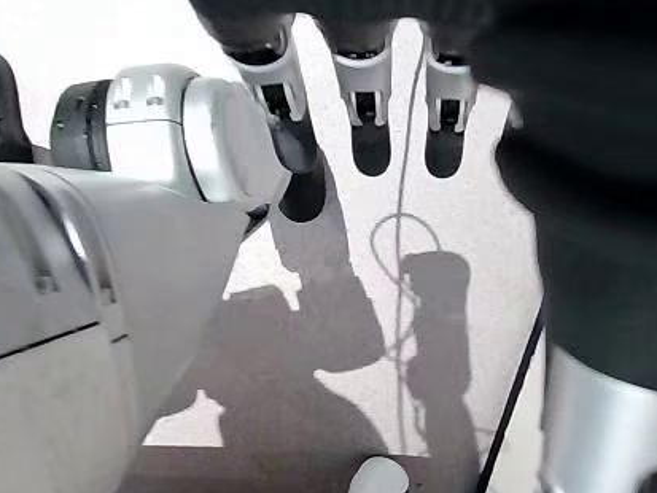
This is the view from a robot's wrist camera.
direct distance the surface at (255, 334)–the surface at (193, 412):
0.161 m
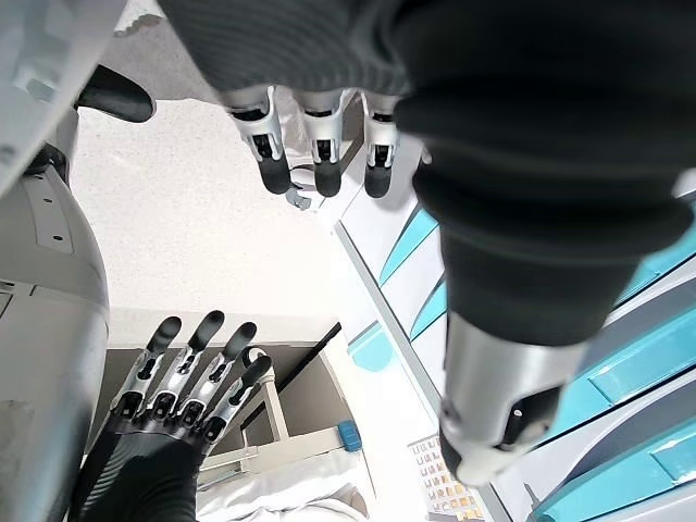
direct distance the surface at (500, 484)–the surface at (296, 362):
1.288 m
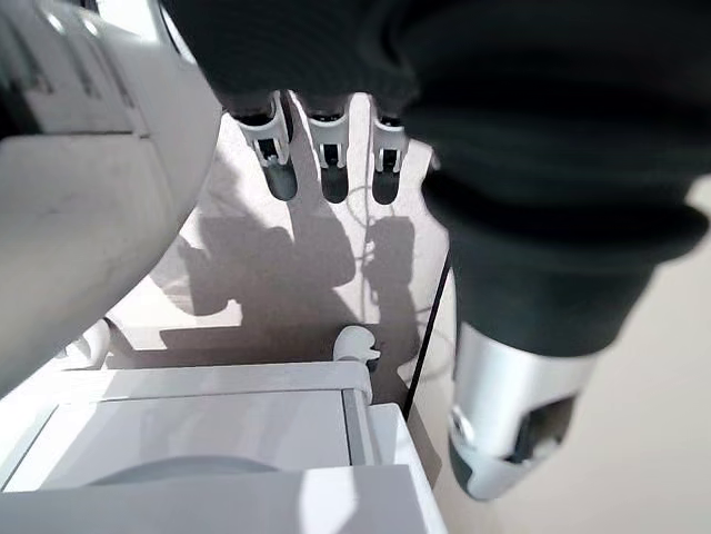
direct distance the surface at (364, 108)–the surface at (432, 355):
0.553 m
